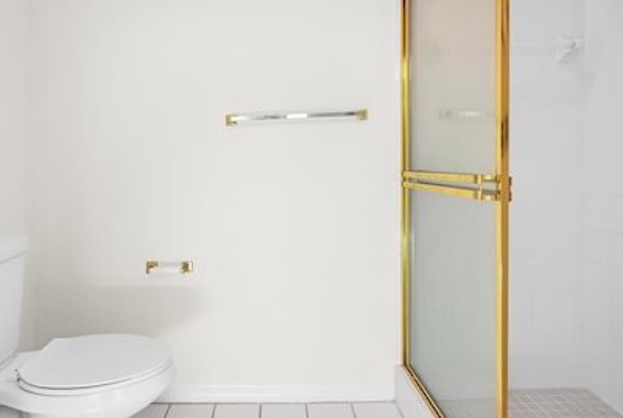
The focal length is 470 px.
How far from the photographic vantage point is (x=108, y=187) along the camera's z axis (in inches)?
73.7

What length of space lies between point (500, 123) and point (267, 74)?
1044 mm

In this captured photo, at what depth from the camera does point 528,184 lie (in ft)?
6.55

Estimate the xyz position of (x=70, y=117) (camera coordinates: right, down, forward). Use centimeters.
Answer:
(-99, -37, 183)

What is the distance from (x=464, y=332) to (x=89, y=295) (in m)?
1.44

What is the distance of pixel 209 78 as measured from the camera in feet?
6.06

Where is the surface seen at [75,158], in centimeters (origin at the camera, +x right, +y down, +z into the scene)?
(-97, -21, 185)

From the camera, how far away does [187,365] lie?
1.95 metres

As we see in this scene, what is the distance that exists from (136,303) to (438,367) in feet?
3.86

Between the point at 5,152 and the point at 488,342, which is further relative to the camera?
the point at 5,152

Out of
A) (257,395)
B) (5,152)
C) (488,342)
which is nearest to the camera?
(488,342)

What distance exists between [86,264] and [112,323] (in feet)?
0.88

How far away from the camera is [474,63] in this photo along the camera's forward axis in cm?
123

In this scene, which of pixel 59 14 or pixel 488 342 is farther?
pixel 59 14

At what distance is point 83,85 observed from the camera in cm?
183

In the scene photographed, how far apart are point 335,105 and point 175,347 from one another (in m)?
1.18

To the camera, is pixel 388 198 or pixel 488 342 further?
pixel 388 198

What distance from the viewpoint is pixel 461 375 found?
4.67ft

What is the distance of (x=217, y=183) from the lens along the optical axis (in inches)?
74.6

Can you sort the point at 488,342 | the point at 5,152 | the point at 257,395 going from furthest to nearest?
the point at 257,395 > the point at 5,152 > the point at 488,342

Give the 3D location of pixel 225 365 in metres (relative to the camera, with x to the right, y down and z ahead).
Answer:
(-0.36, 0.63, 1.96)

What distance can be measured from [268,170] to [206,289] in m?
0.55

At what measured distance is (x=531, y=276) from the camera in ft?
6.64
